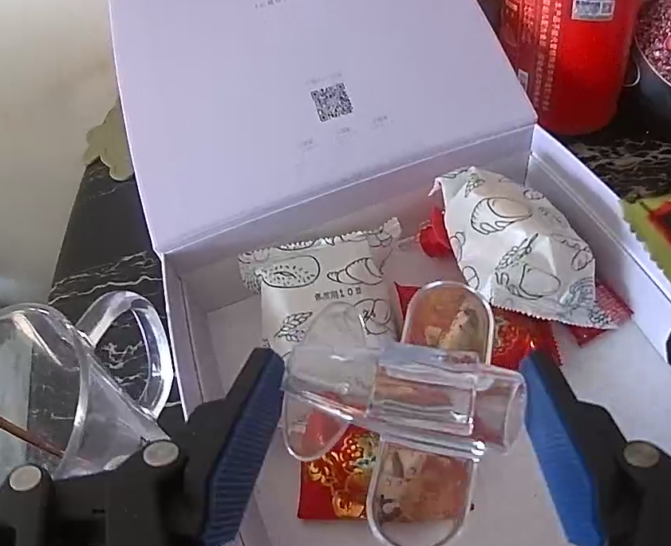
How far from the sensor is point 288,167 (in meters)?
0.24

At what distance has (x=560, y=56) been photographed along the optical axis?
275mm

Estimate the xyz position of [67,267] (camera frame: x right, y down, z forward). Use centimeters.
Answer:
(-20.2, 0.1, 32.9)

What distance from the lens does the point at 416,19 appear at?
0.845 feet

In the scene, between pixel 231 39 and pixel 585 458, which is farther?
pixel 231 39

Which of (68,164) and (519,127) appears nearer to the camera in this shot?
(519,127)

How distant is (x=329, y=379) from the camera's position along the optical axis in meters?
0.12

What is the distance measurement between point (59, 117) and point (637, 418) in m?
0.60

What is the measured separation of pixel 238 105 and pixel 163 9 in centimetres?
8.9

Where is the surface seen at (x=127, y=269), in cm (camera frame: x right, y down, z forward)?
(-14.4, 0.0, 31.8)

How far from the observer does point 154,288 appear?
11.94 inches

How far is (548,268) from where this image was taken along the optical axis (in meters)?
0.19

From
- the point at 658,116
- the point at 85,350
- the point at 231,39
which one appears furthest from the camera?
the point at 658,116

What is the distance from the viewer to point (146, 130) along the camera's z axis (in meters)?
0.24

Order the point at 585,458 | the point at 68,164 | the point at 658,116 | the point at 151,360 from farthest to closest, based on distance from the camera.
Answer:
the point at 68,164 → the point at 658,116 → the point at 151,360 → the point at 585,458

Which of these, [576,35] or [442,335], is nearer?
[442,335]

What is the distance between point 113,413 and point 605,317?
227 millimetres

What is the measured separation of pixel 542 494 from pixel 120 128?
1.461ft

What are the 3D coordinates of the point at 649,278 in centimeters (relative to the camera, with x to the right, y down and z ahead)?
(15.3, 0.6, 20.6)

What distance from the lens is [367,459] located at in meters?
0.19

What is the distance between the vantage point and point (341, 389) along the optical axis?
12.0 cm

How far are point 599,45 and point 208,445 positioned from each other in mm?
317

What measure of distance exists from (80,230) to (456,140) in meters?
0.29
